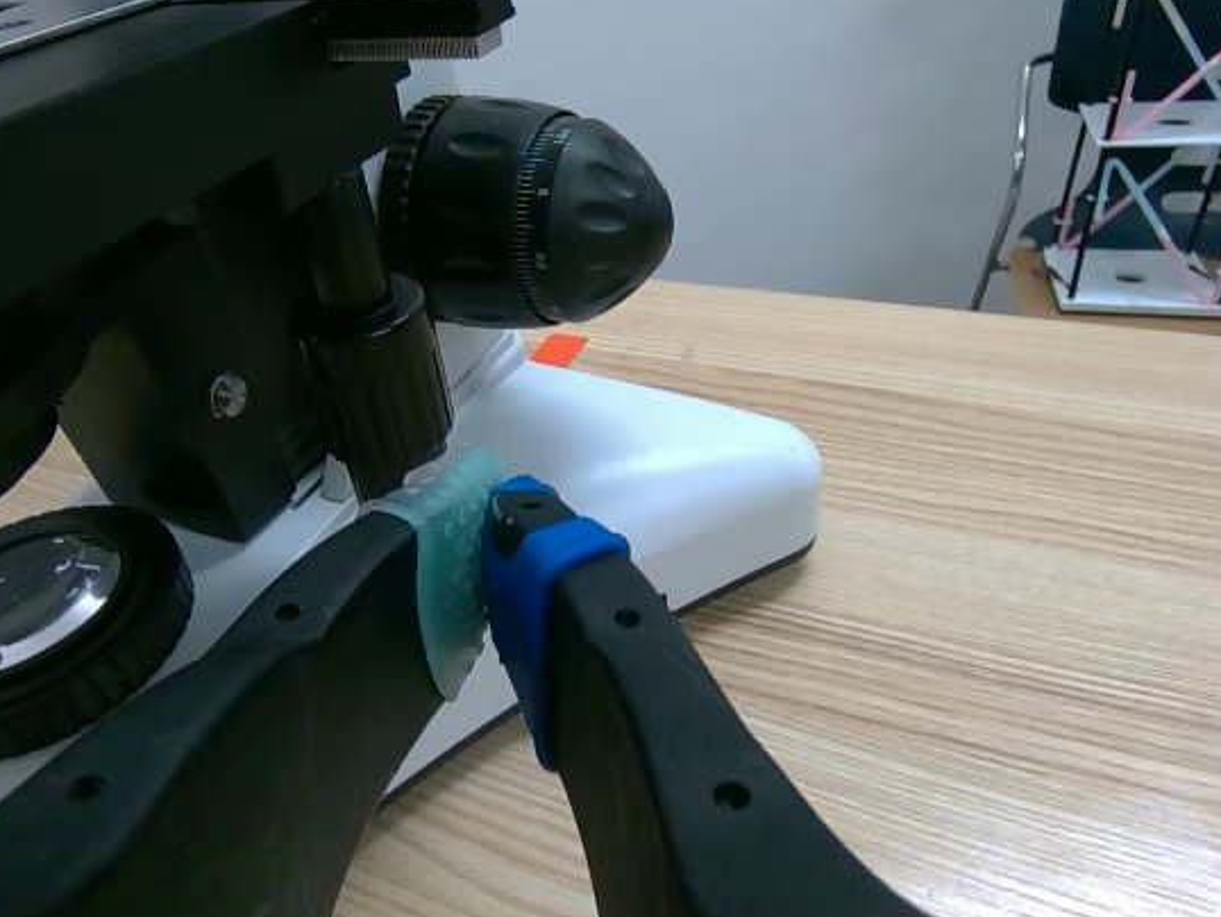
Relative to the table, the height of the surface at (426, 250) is 127 millimeters.
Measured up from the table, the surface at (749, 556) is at 19 millimeters.
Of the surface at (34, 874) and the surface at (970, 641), the surface at (970, 641) is lower.
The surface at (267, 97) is 177 millimeters above the table.
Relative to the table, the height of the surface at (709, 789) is 146 millimeters.
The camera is 208 millimeters above the table.
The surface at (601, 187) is 137 millimeters above the table.
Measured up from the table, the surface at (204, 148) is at 174 millimeters.
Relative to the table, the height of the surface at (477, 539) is 128 millimeters.
